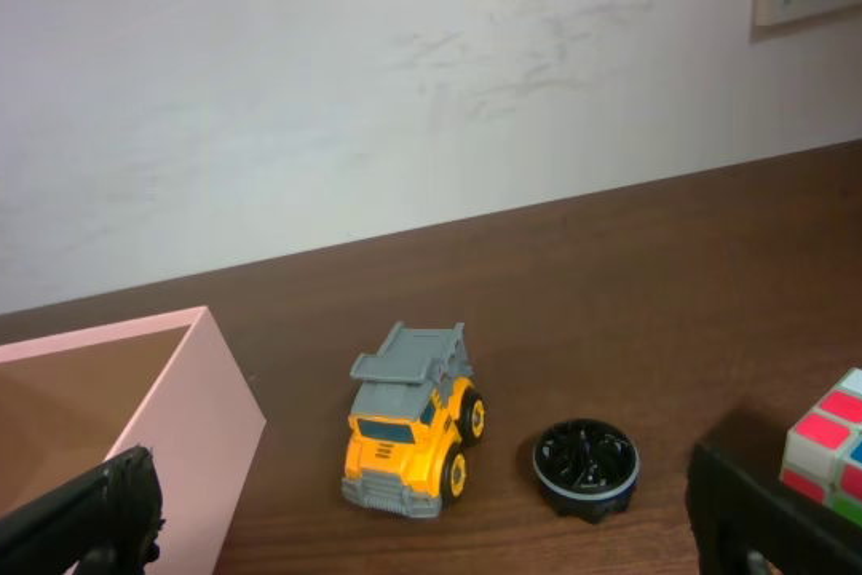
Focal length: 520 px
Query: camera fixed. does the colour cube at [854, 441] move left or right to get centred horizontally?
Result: Left.
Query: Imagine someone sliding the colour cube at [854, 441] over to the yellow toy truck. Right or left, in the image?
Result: Left.
